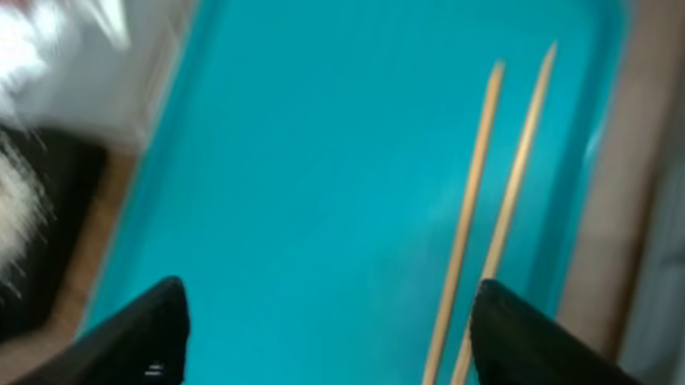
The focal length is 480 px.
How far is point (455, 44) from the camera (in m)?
0.310
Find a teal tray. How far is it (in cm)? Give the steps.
Position in the image: (294, 202)
Opposite edges: (162, 117), (579, 223)
Apparent size = √((579 - 162)² + (223 - 117)²) = 430 px
Real size ≈ 30.0 cm
Depth = focal length × real size / apparent size = 480 × 30.0 / 430 = 33.5 cm
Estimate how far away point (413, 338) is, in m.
0.284
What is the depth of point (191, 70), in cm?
38.3
